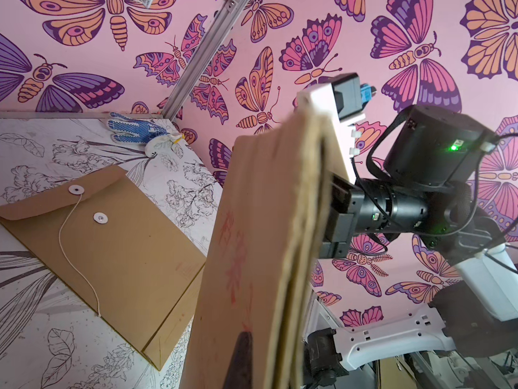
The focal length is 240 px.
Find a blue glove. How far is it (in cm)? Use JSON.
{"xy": [130, 130], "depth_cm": 63.9}
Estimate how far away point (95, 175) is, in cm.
50.0
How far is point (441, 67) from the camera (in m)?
0.546
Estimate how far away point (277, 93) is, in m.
0.697
